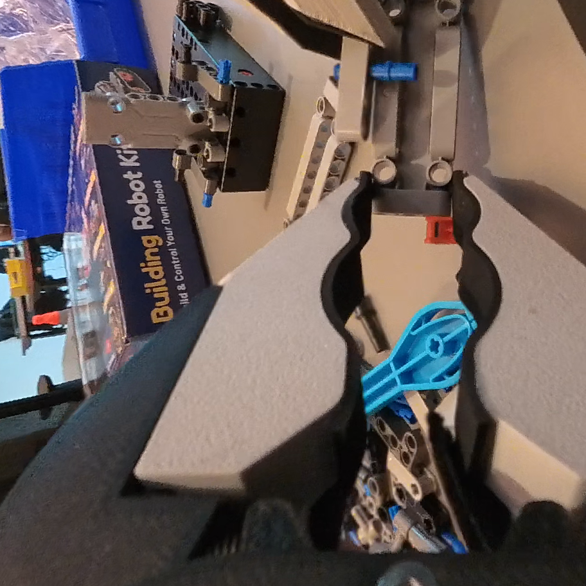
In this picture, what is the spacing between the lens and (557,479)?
6.1 cm

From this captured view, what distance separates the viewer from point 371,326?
205 mm

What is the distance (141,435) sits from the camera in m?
0.077

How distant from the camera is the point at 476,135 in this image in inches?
5.57

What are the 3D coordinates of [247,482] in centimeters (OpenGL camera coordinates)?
(-0.4, -2.2, -6.9)

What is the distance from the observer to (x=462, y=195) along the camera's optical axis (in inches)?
4.55

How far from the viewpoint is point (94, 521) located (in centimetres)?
6.9

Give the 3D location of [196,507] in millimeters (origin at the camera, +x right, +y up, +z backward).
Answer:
(-10, -24, -68)

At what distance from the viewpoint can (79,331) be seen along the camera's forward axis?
580mm

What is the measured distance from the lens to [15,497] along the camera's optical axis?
0.073m

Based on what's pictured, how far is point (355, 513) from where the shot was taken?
227 mm
